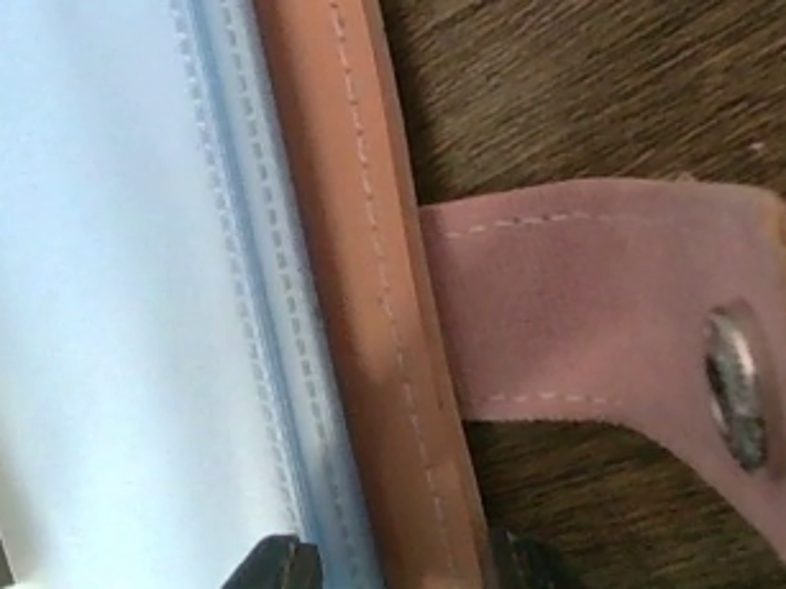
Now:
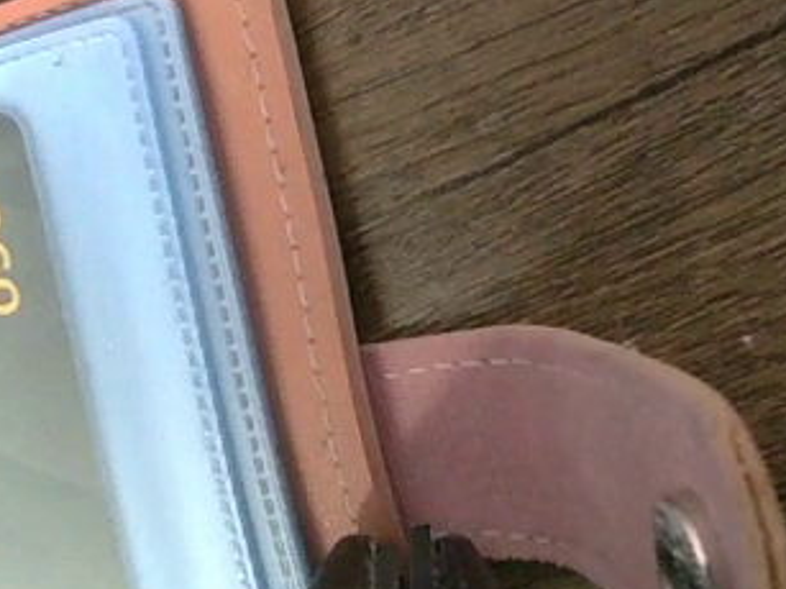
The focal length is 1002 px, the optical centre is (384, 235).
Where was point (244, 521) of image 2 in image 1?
[275, 364]
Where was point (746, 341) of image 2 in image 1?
[757, 149]
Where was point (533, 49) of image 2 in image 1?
out of view
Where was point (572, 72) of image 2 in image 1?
out of view
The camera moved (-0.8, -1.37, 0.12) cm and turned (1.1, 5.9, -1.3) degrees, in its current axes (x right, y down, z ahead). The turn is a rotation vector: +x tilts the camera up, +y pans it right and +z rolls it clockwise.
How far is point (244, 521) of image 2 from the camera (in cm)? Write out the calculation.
Match in image 1: (275, 364)
Lens distortion: small
Corrected for the turn = (275, 364) rotated by (-1.1, -5.9, 1.3) degrees = (165, 382)
Parallax in y = 382 − 521 = -139 px
Pixels from centre = 382 − 235 = 147 px
Depth = (focal length × move down − pixels from centre × move ahead) / parallax = (1002 × (-1.37) − 147 × 0.12) / (-139) = (-1372.74 − 17.64) / (-139) = -1390.38 / (-139) = 10.0 cm
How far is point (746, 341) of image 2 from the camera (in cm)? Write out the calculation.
Match in image 1: (757, 149)
Lens distortion: small
Corrected for the turn = (757, 149) rotated by (-1.1, -5.9, 1.3) degrees = (645, 178)
Parallax in y = 178 − 341 = -163 px
Pixels from centre = 178 − 235 = -57 px
Depth = (focal length × move down − pixels from centre × move ahead) / parallax = (1002 × (-1.37) − (-57) × 0.12) / (-163) = (-1372.74 − (-6.84)) / (-163) = -1365.9 / (-163) = 8.4 cm
